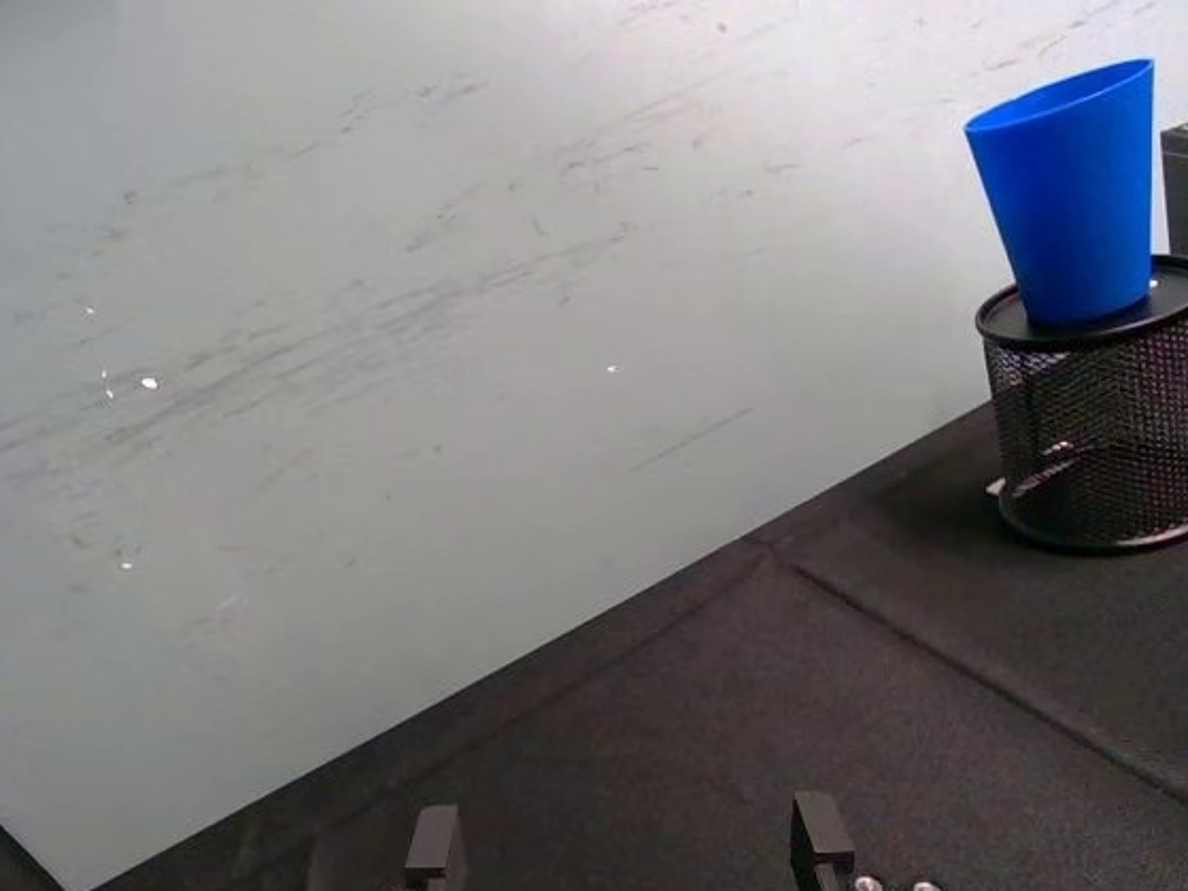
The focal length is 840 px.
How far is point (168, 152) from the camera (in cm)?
54.9
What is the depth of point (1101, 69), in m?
0.314
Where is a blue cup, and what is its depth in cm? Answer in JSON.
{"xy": [1067, 188], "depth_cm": 29.8}
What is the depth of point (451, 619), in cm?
70.8
